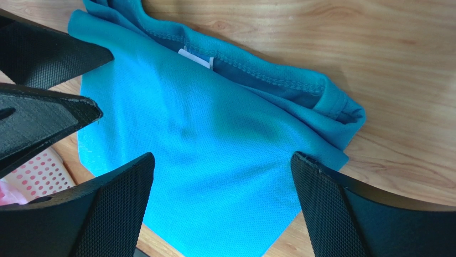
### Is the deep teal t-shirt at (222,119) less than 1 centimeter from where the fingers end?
no

